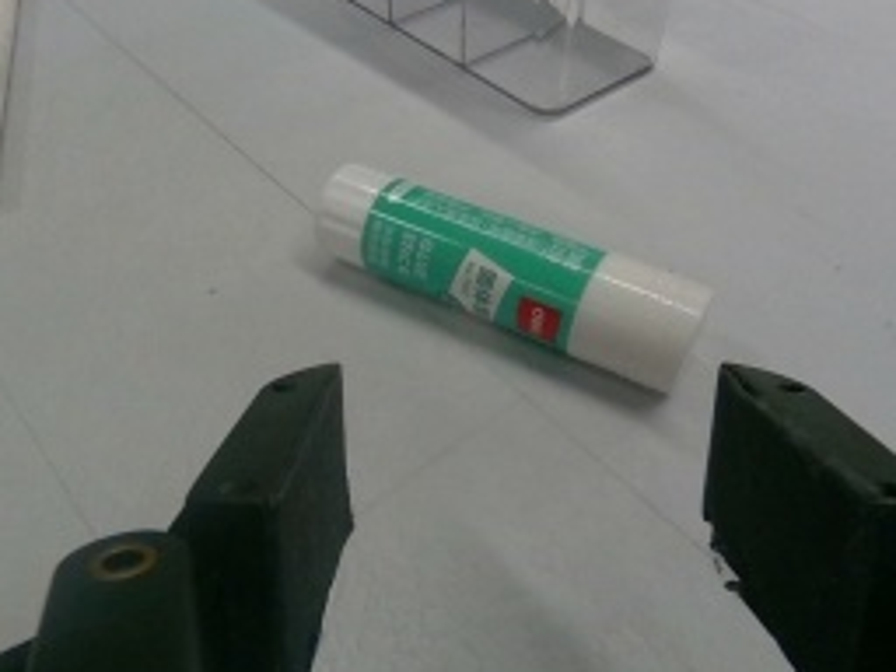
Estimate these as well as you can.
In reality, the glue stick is 24 millimeters wide.
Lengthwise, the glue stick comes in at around 95 millimeters.
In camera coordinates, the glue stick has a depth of 174 millimeters.
